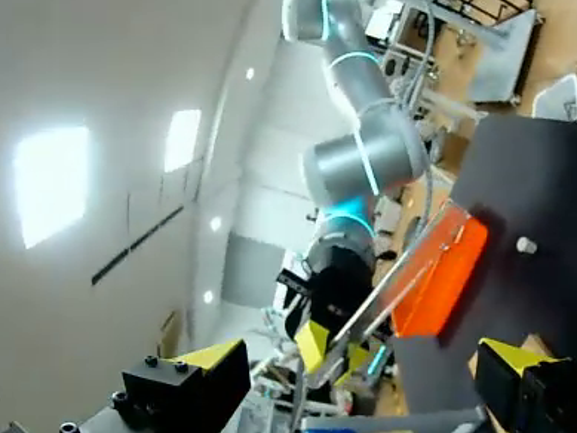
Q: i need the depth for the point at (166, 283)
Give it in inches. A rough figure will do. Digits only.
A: 145
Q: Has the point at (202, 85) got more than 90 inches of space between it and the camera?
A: Yes
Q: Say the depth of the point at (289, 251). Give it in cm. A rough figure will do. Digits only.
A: 600
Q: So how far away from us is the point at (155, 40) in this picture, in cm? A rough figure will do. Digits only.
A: 204
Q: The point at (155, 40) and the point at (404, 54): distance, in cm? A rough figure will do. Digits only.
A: 375
